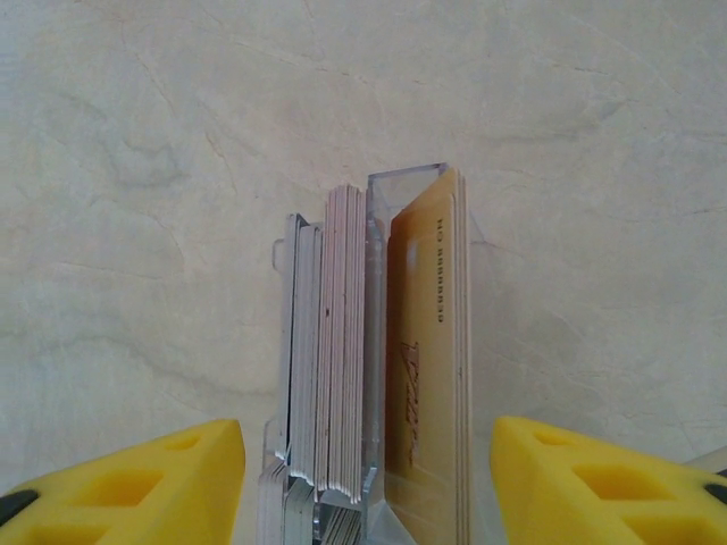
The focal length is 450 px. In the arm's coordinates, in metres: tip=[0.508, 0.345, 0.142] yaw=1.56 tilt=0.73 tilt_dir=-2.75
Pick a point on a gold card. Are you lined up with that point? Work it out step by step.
Gold card: at (429, 403)
Going straight down, the gripper lands at: (402, 424)
Offset right in the picture ~ 0.008 m
Offset up in the picture ~ 0.005 m
Picture right, in the arm's axes = (cos(yaw), sin(yaw)) = (cos(1.56), sin(1.56)) = (0.011, 1.000)
Picture up, in the arm's axes = (-sin(yaw), cos(yaw)) = (-1.000, 0.011)
Move = offset right * picture right + offset up * picture up = 0.008 * (0.011, 1.000) + 0.005 * (-1.000, 0.011) = (-0.005, 0.008) m
Target = tip + move = (0.508, 0.345) + (-0.005, 0.008) = (0.503, 0.353) m
Distance to move = sqrt((-0.005)**2 + 0.008**2) = 0.009 m
Lined up (within 0.02 m)? 0.009 < 0.02, so yes
